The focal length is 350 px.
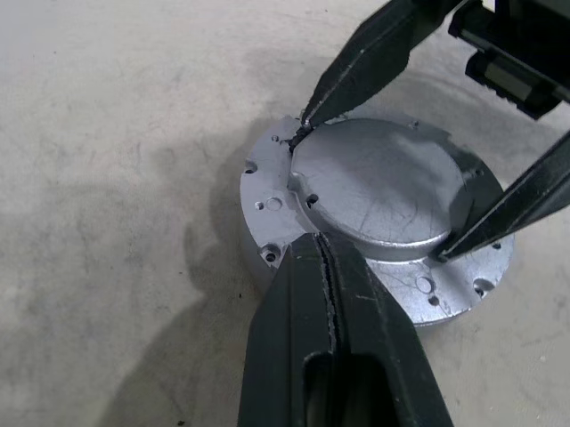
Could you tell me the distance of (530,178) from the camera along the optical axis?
0.310ft

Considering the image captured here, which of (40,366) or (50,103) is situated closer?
(40,366)

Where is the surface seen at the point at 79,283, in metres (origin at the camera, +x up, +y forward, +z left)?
(-0.024, 0.119, 0.071)

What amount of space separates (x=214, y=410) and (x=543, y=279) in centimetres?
14.0

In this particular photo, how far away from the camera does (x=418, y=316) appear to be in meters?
0.094

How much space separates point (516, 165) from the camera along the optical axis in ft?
0.624

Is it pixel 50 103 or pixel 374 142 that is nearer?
pixel 374 142

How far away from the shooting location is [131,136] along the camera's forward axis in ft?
0.532

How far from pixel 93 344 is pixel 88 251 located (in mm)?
35

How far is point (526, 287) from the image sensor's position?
0.142 metres

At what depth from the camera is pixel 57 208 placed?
0.442 ft

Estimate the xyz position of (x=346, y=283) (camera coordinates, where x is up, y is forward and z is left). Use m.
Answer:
(-0.014, 0.071, -0.012)

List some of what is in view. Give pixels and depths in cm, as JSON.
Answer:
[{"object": "dull grey round metal lid", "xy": [378, 200], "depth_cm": 11.0}]

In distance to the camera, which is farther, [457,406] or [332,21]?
[332,21]

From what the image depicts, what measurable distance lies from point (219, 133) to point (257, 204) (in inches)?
2.89

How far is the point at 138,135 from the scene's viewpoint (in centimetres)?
16.3

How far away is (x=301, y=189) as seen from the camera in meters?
0.111

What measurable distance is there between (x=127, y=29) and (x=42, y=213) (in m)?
0.142
